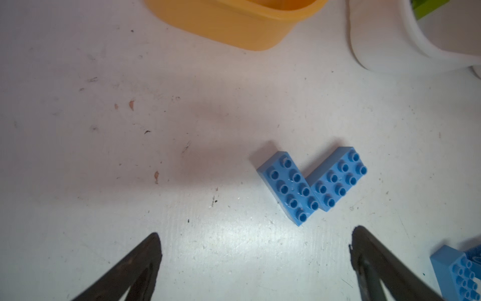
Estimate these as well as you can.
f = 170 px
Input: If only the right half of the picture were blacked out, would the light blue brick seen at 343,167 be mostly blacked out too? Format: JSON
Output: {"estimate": "yes"}
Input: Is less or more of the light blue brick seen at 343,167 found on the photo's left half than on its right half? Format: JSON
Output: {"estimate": "less"}
